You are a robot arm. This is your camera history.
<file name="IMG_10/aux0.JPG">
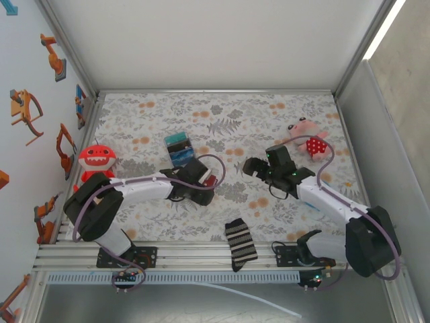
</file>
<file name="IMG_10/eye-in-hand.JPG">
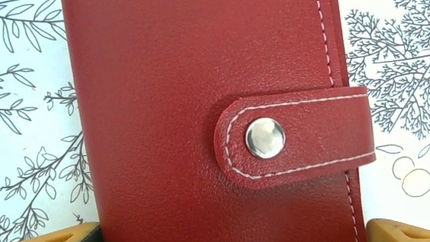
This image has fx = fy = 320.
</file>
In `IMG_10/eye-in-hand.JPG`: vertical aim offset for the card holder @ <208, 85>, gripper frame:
Up by 1.8 inches
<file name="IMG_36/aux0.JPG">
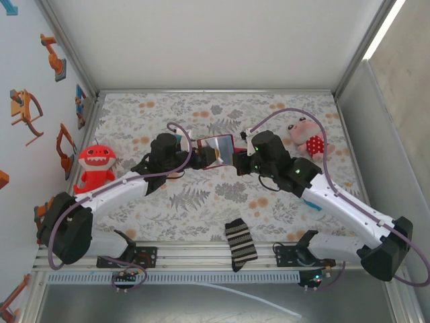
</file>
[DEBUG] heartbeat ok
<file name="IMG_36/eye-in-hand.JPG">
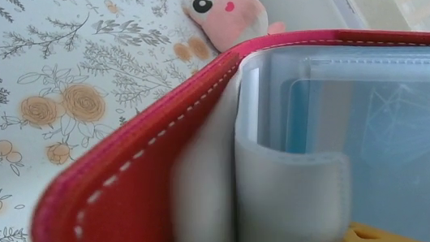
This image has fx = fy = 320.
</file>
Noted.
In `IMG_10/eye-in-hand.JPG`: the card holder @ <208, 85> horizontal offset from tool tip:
Left by 0.3 inches
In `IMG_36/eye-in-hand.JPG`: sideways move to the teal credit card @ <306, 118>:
Right by 0.9 inches
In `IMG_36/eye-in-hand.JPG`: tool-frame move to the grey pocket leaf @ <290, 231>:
Right by 0.4 inches, up by 0.8 inches and back by 0.7 inches
